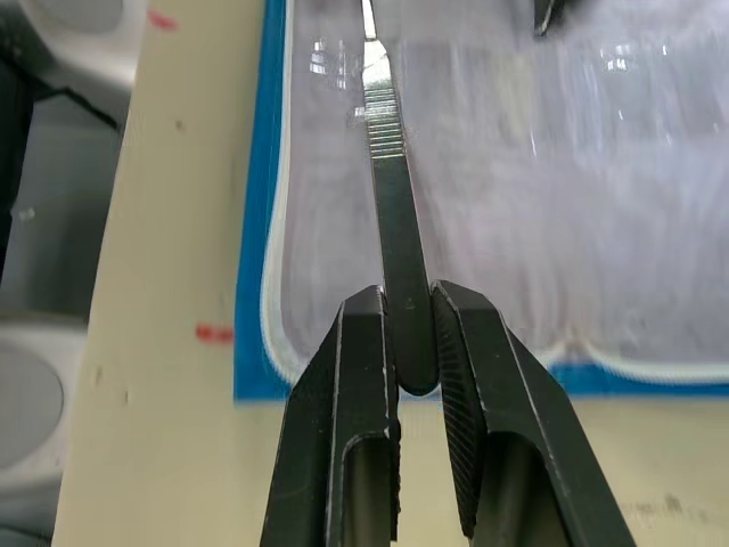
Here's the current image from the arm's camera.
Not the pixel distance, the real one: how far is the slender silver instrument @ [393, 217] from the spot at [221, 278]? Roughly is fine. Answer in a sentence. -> The slender silver instrument @ [393, 217] and the spot at [221, 278] are 2 in apart.
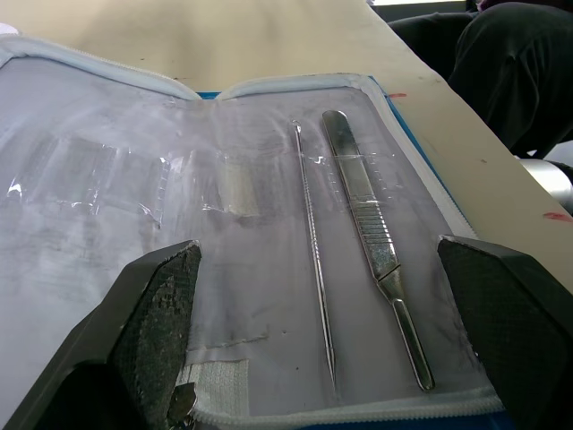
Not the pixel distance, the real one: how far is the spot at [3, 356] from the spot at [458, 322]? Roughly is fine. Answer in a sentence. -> The spot at [3, 356] and the spot at [458, 322] are 4 in apart.
